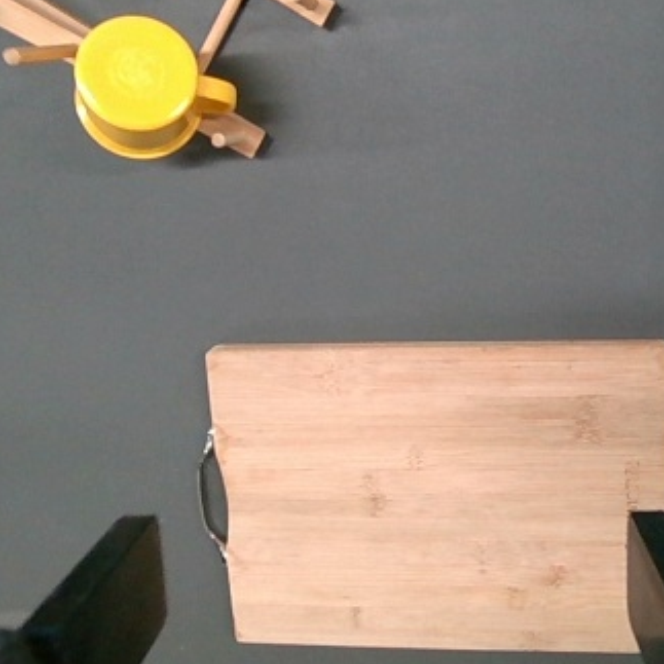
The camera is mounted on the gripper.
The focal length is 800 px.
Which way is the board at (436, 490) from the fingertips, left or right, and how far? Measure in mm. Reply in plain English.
For the fingers to line up with the board at (436, 490), the hand should shift 1 mm right.
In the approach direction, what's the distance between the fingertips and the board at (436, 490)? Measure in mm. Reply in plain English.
The approach depth from the fingertips to the board at (436, 490) is about 403 mm.
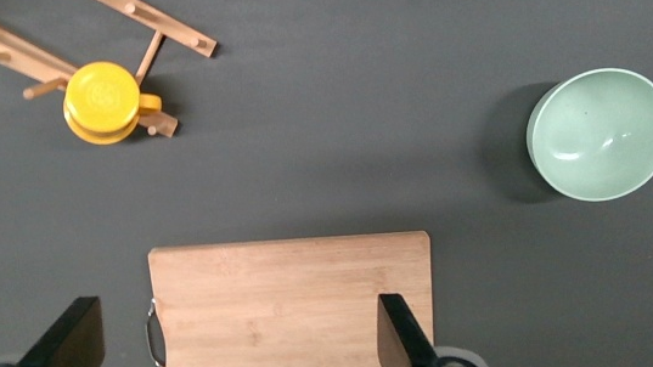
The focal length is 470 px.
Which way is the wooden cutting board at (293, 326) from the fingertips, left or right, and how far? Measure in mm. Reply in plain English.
For the fingers to line up with the wooden cutting board at (293, 326), the hand should shift 36 mm right.
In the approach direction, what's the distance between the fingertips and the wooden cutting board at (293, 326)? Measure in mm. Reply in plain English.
The approach depth from the fingertips to the wooden cutting board at (293, 326) is about 386 mm.
